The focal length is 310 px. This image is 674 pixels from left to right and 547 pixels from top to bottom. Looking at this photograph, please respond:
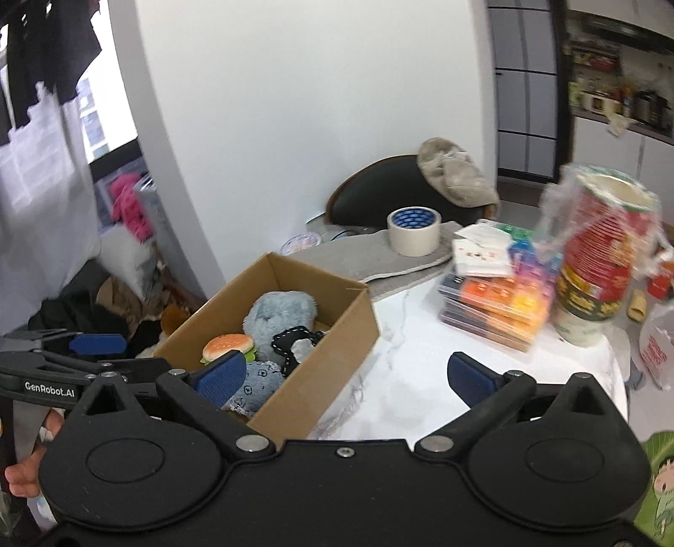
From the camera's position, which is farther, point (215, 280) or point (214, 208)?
point (215, 280)

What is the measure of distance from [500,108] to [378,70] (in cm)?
181.2

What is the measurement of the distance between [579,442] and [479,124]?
90.3cm

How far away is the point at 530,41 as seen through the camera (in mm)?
1502

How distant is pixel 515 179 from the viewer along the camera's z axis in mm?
2308

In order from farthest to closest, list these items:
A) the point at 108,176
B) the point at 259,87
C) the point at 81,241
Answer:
the point at 108,176, the point at 81,241, the point at 259,87

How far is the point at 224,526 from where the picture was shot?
0.033 meters

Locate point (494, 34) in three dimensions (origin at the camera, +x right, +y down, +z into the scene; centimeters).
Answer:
(113.0, -185.8, 164.0)

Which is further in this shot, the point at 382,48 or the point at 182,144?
the point at 382,48

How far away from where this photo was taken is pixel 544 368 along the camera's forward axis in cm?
30.6

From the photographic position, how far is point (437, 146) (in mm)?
816

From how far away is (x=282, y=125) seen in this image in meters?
0.788

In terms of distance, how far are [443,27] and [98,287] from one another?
6.440 ft

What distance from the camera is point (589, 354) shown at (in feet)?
0.984

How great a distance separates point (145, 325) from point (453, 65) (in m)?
1.808

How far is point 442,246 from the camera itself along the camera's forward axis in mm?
503

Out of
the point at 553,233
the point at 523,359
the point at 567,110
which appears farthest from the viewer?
the point at 567,110

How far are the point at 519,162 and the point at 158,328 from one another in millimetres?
2852

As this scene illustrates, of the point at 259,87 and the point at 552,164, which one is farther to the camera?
the point at 552,164

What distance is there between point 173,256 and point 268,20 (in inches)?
44.90

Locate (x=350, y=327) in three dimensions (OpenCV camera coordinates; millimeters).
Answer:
(5, 49, 303)

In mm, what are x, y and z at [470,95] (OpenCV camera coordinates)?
(341, -502, 706)

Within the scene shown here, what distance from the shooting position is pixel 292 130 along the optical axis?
0.822 meters
